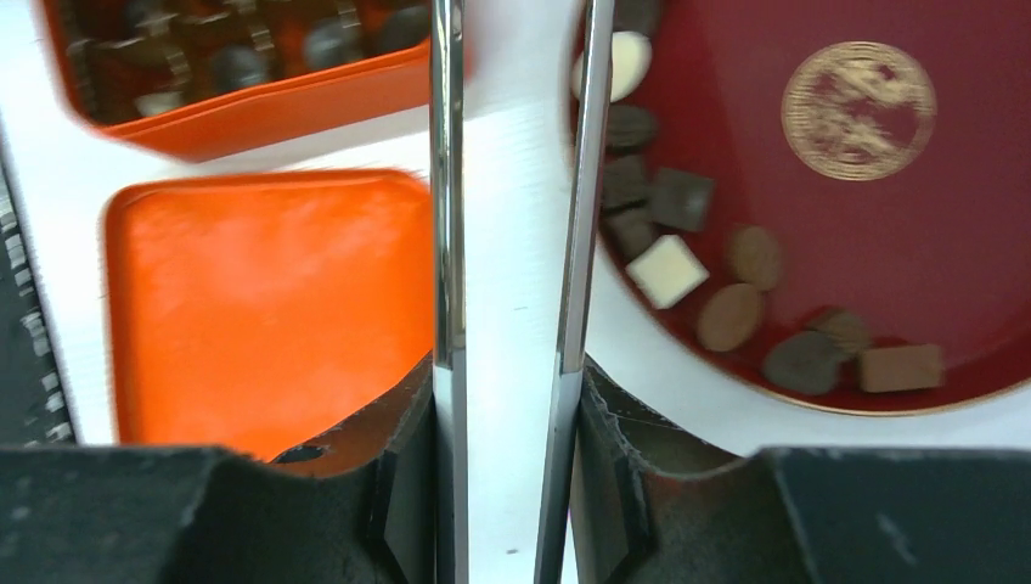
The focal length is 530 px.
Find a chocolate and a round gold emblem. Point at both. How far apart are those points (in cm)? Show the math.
Chocolate: at (900, 368), depth ~ 25.4 cm
Round gold emblem: at (861, 108), depth ~ 26.5 cm
Difference in the image plane ~ 13.1 cm
Depth difference = 26.5 - 25.4 = 1.1 cm
Straight-line distance = sqrt(difference in the image plane**2 + depth difference**2) = sqrt(13.1**2 + 1.1**2) = 13.1 cm
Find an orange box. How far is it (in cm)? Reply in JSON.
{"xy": [288, 108], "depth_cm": 25.2}
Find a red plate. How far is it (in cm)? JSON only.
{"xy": [871, 164], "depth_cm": 26.6}
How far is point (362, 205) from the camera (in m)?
0.28
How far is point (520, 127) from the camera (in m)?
0.28
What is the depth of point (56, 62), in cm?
23.6
